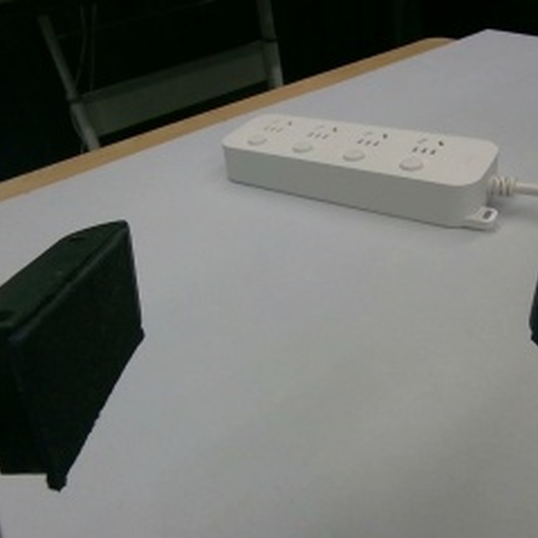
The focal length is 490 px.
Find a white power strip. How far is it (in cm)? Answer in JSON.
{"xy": [362, 167], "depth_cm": 32.3}
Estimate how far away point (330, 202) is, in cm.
35.1
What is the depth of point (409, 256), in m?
0.290
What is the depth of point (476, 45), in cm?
64.3
